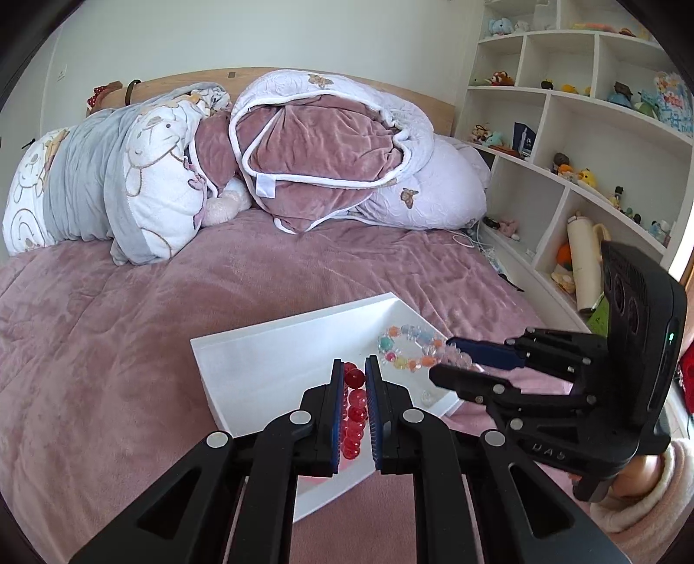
Let me know the depth of pixel column 541, row 340. I need it in inches. Digits only.
=> 6.4
Let me know the depth of pixel column 268, row 392. I need it in inches. Digits only.
=> 12.2
Let me know the depth of pixel column 416, row 208. I need it in inches. Digits only.
=> 30.0
Let me know the depth of pixel column 450, row 315. I need it in inches. Digits only.
=> 20.8
Let me know the depth of pixel column 155, row 248. I need it in inches. Digits only.
=> 16.9
Let me know the depth of pixel column 410, row 241. I need it in inches. Digits only.
=> 30.7
